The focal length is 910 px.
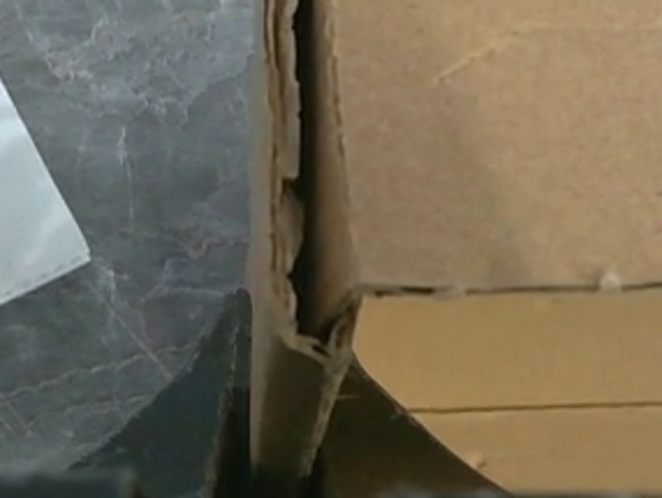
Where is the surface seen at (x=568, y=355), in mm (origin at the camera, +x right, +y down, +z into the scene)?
(53, 24, 206)

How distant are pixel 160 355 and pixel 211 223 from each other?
1.74 inches

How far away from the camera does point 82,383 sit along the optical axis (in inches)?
9.61

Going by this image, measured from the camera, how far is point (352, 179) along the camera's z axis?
69 millimetres

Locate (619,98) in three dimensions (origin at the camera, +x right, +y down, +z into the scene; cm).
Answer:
(2.4, -1.2, 7.5)

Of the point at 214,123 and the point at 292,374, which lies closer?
the point at 292,374

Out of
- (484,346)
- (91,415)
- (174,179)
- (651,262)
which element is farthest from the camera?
(174,179)

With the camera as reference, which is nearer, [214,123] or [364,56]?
[364,56]

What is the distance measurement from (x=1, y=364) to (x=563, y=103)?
7.73 inches

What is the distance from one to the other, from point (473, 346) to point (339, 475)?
123mm

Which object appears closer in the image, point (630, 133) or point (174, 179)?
point (630, 133)

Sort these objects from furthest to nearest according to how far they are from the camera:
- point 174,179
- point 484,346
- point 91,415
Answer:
point 174,179 > point 91,415 > point 484,346

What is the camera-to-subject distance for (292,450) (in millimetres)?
79

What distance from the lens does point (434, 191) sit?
69 millimetres

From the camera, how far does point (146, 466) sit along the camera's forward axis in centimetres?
8.1

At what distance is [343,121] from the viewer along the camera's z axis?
0.071 m

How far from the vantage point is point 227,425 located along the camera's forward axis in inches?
3.59

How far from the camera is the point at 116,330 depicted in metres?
0.253

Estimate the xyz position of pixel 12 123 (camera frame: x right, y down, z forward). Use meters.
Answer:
(-0.089, -0.035, 0.248)

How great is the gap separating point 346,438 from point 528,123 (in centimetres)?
3.5

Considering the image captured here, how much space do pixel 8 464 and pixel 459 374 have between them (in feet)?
0.379

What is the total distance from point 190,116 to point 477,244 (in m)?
0.227

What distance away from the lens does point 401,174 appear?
0.227ft
